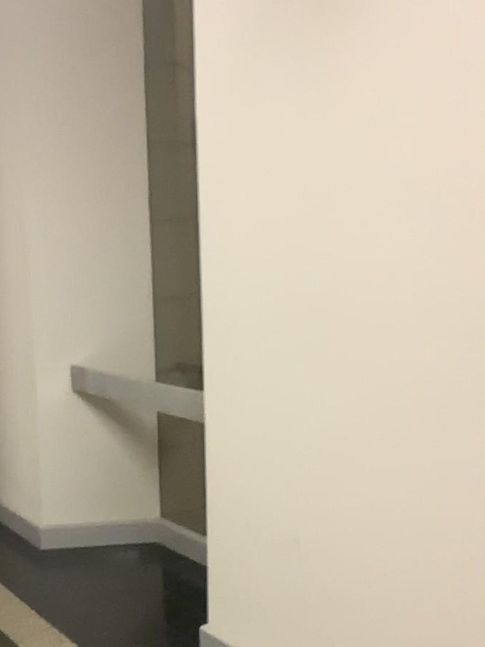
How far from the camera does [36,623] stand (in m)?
4.56

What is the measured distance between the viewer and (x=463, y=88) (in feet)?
9.36

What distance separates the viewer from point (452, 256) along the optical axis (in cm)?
293

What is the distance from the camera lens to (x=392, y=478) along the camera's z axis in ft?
10.5

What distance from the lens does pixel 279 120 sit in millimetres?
3612

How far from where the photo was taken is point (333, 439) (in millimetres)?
3441

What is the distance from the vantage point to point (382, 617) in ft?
10.7

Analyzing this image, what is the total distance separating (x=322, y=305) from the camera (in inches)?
136

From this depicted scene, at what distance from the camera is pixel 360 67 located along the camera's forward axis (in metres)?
3.21
